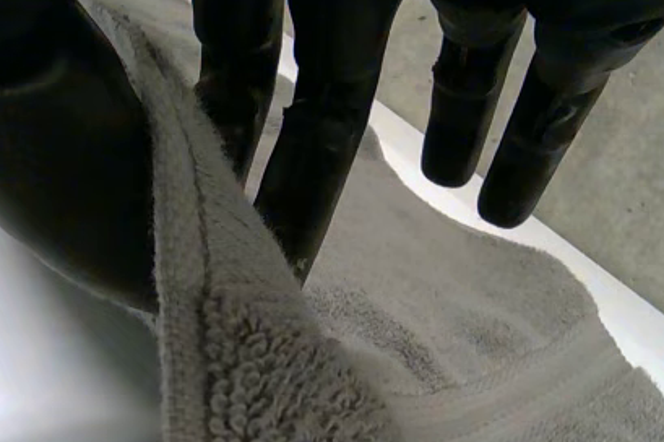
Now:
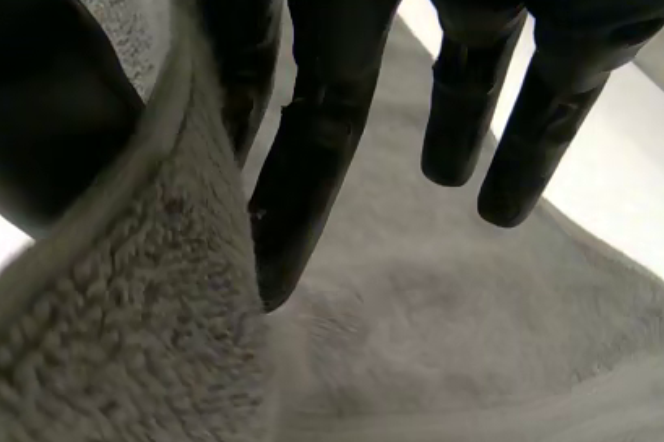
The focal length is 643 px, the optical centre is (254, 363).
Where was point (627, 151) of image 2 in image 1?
[424, 186]
